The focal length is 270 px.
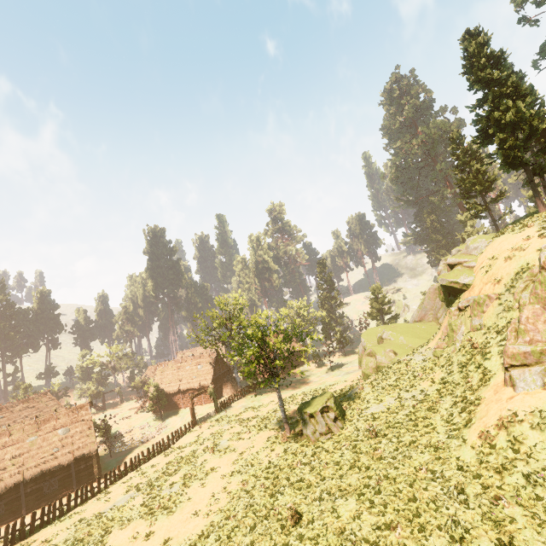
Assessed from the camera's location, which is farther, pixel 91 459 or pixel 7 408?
pixel 7 408

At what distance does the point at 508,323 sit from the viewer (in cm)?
1600

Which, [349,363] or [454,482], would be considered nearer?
[454,482]

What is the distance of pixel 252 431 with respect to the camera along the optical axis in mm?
27062

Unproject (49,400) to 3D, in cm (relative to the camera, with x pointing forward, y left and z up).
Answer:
(4906, 4025, -2292)

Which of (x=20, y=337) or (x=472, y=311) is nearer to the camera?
(x=472, y=311)

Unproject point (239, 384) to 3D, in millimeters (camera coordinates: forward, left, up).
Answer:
(43031, 5312, -17549)

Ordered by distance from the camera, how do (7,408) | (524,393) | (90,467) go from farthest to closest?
(7,408)
(90,467)
(524,393)

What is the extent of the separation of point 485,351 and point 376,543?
39.7 ft

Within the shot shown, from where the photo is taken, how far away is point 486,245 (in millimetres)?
22328

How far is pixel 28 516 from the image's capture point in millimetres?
25891

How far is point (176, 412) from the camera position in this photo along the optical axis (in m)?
46.6

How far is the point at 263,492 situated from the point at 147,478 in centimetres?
1326

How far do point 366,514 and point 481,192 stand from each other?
3939 centimetres

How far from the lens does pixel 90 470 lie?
98.3 ft

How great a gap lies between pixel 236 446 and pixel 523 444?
69.8 feet

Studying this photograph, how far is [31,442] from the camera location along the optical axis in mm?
29188

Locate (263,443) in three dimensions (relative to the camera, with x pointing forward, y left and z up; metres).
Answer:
(23.23, 0.83, -14.49)

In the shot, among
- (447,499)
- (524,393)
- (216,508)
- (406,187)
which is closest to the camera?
(447,499)

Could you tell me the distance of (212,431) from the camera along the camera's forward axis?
3069 centimetres

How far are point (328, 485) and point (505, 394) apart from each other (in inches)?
382

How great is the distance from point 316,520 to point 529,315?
1426 centimetres

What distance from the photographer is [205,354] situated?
167 feet
